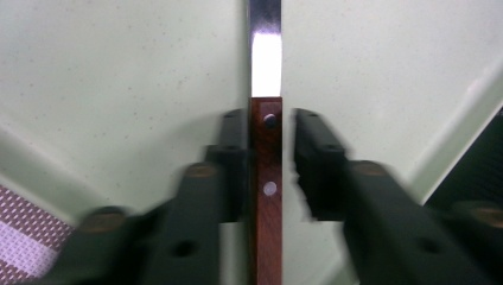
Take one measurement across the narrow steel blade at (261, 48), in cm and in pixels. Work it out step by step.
Physical size ≈ 1.2 cm
Edges: (249, 49), (281, 48)
Apparent size = sqrt((281 - 249)^2 + (49 - 48)^2) = 32 px
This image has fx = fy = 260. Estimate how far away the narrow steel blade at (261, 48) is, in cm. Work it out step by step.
Distance = focal length * physical size / apparent size = 260 * 1.2 / 32 = 9.8 cm
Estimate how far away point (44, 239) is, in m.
0.09
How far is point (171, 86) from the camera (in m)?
0.10
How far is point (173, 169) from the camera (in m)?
0.10
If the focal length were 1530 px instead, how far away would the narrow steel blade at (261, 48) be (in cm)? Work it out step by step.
Distance = focal length * physical size / apparent size = 1530 * 1.2 / 32 = 57.4 cm
